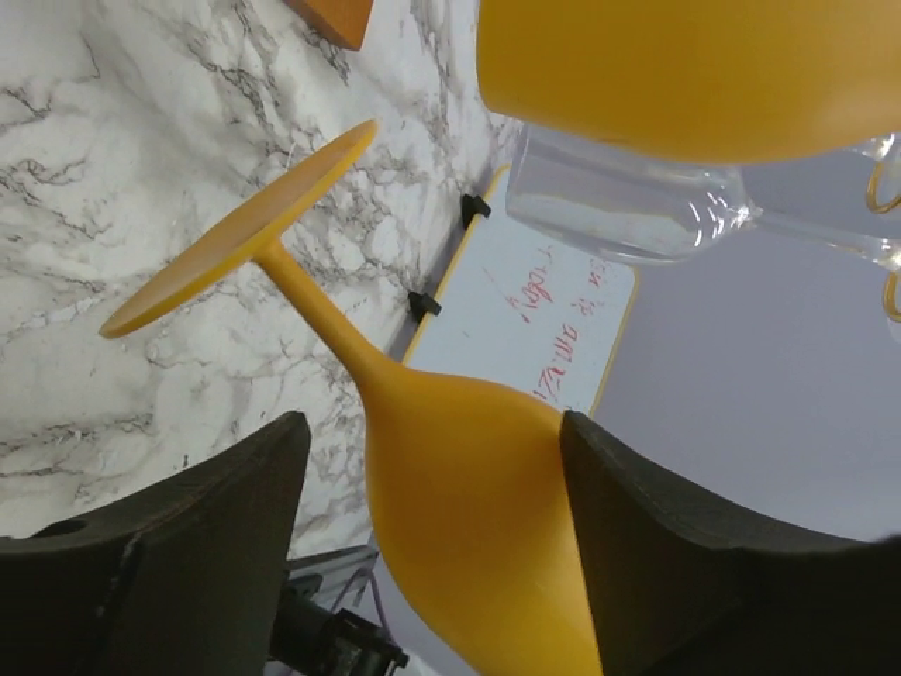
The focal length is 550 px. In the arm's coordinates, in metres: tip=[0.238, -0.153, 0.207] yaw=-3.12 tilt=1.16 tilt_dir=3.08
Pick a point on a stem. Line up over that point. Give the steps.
Stem: pixel (363, 362)
Spot straight below the gripper: (430, 414)
Gap right in the picture ≈ -0.001 m
Gap up in the picture ≈ 0.016 m
Picture right, in the arm's axes = (cos(yaw), sin(yaw)) = (cos(-3.12), sin(-3.12)) = (-1.000, -0.022)
Picture up, in the arm's axes = (-sin(yaw), cos(yaw)) = (0.022, -1.000)
Move = gap right × picture right + gap up × picture up = -0.001 × (-1.000, -0.022) + 0.016 × (0.022, -1.000) = (0.001, -0.016) m
New position = tip + move = (0.238, -0.153) + (0.001, -0.016) = (0.239, -0.169) m
Length of the move = √(0.001² + (-0.016)²) = 0.016 m
Already lined up (within 0.02 m)? 0.016 < 0.02, so yes
